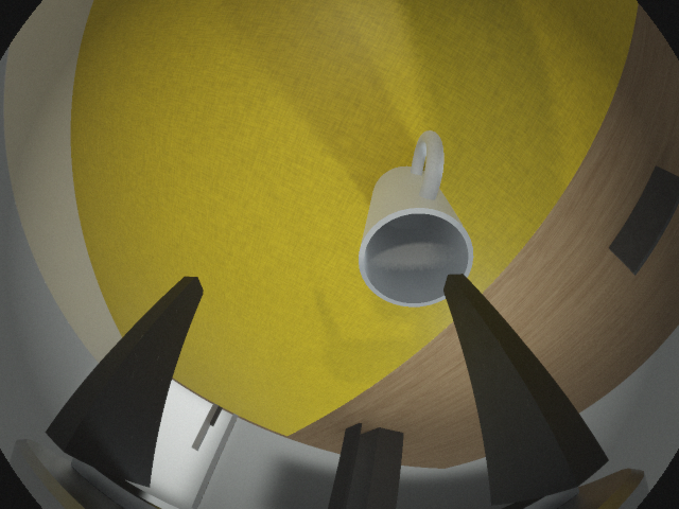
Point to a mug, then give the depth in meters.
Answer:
(413,241), 0.210 meters

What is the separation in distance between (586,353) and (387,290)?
8.118 feet

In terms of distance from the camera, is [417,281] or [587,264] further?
[587,264]

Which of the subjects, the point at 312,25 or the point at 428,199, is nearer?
the point at 428,199

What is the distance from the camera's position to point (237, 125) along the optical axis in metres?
0.209

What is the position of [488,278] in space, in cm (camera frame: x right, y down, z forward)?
(17.3, 2.8, 24.5)

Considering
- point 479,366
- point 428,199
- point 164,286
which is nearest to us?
point 479,366

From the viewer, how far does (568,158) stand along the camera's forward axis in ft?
0.506

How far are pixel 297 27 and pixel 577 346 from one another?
2359 millimetres

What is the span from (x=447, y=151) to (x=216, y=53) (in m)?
0.251

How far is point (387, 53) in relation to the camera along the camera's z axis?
15.3 centimetres

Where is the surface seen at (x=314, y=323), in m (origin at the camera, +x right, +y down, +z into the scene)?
(-0.036, 0.099, 0.337)

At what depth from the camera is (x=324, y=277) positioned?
288 mm

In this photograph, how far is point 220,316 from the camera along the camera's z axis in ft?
1.254

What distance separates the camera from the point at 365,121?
19.0 centimetres

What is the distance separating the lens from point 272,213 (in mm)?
256

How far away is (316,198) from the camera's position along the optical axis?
0.238 metres

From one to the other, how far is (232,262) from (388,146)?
24.1 centimetres
